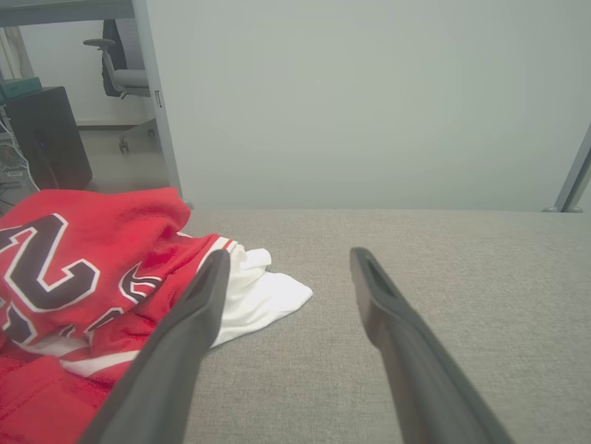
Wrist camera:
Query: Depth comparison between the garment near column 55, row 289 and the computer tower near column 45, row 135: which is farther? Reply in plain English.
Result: In this photo, of the garment near column 55, row 289 and the computer tower near column 45, row 135, the more distant one is the computer tower.
